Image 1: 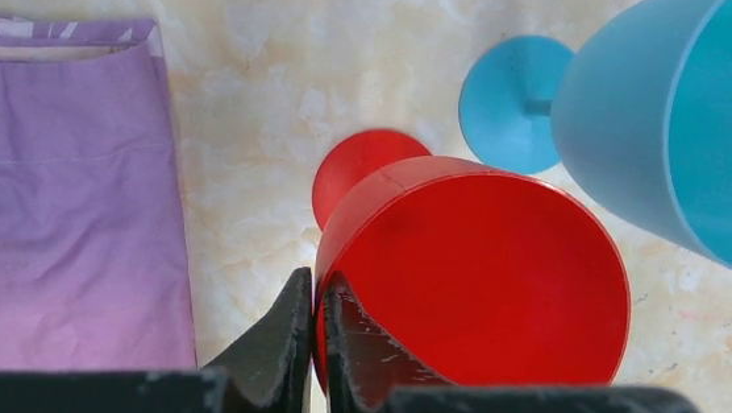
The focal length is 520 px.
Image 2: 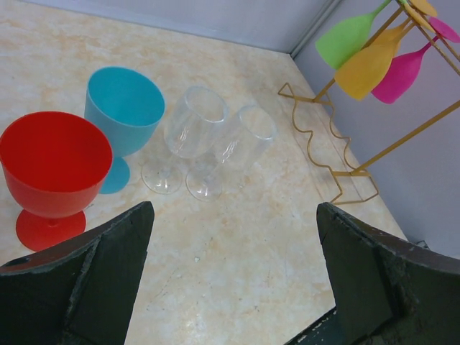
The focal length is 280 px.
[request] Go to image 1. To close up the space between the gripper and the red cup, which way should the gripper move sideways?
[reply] Right.
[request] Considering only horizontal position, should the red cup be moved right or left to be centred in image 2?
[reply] Right.
